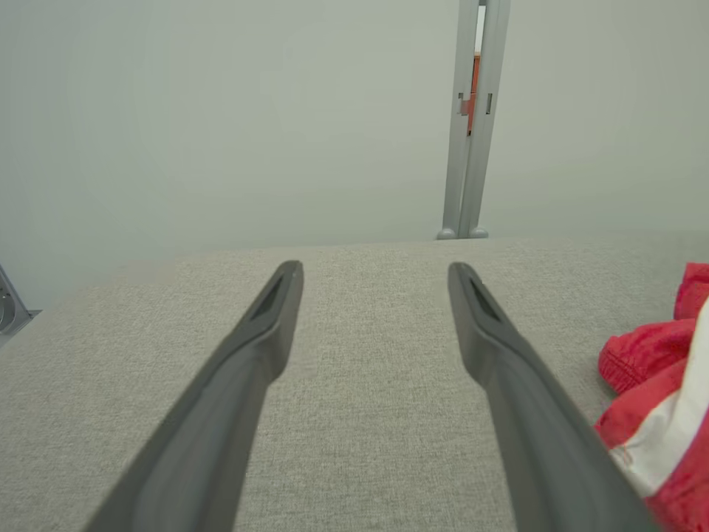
- Which has the larger distance to the camera, the point at [110, 513] or the point at [125, 145]?
- I'd go with the point at [125, 145].
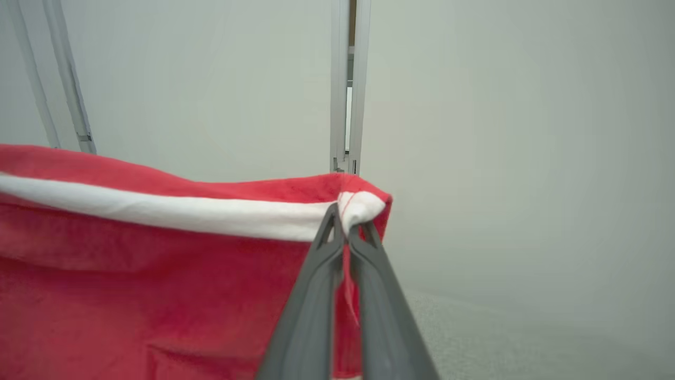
- Which has the larger distance to the camera, the point at [486, 40] or the point at [441, 177]?
- I'd go with the point at [441, 177].
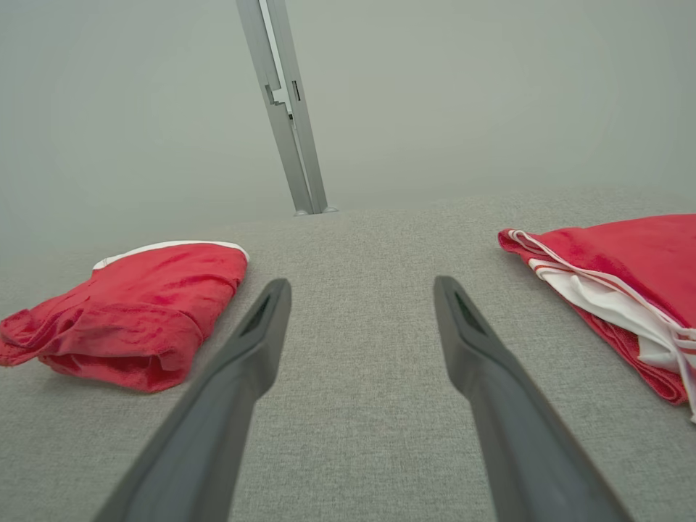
- Which has the larger distance to the camera, the point at [291, 120] or the point at [15, 262]?
- I'd go with the point at [291, 120].
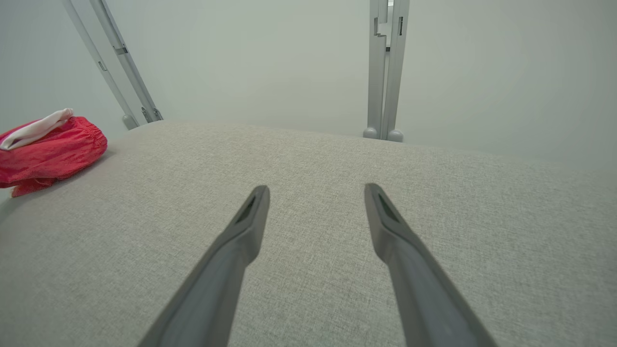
- Which has the larger distance to the camera, the point at [246, 235] or the point at [527, 234]?
- I'd go with the point at [527, 234].
